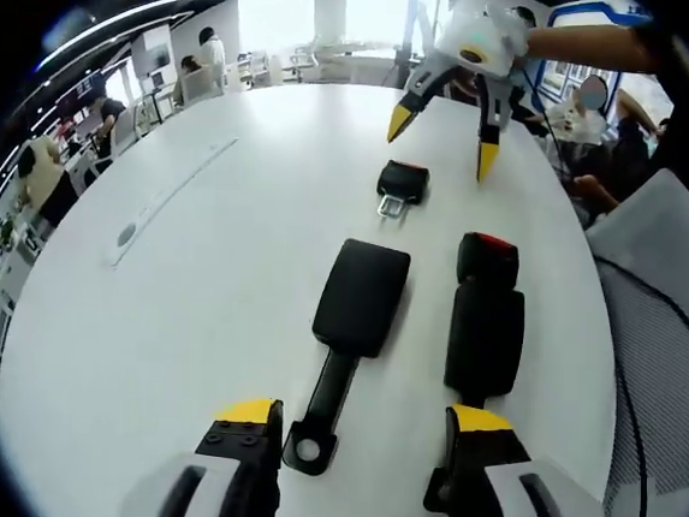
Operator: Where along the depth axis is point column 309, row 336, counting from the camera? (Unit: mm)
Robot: 171 mm from the camera.
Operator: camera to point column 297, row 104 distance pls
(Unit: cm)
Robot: It's roughly 50.0 cm from the lens.
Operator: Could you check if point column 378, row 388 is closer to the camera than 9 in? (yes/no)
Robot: Yes.
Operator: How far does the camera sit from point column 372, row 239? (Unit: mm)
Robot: Around 225 mm.
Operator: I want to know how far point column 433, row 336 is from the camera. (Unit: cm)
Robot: The depth is 16.7 cm.
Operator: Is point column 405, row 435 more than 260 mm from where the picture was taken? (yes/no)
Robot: No.
